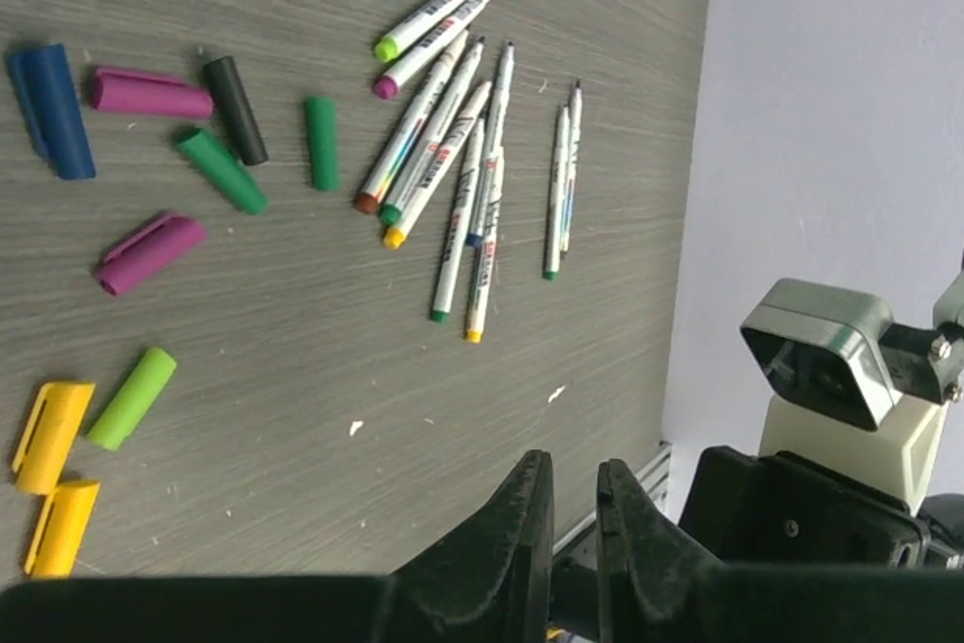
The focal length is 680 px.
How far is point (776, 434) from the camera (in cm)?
23.5
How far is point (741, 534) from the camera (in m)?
0.218
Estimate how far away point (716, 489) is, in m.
0.223
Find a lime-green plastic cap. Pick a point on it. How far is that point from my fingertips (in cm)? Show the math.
Where the fingertips would meet: at (570, 459), depth ≈ 14.9 cm
Lime-green plastic cap: at (116, 425), depth ≈ 25.4 cm
Ahead = object depth - fingertip depth = 25.4 - 14.9 = 10.5 cm
Right of the fingertips ≈ -17.5 cm
Down from the fingertips ≈ 0.0 cm
Straight-line distance = √(ahead² + right² + down²) = √(10.5² + (-17.5)² + 0.0²) = 20.4 cm
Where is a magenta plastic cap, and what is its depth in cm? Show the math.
Position in the image: (170, 234)
Opposite edges: (100, 283), (193, 220)
Size in the image = √((193 - 100)² + (283 - 220)²) = 112 px
Actual size ≈ 4.1 cm
Depth = focal length · actual size / size in the image = 680 · 4.1 / 112 = 24.9 cm
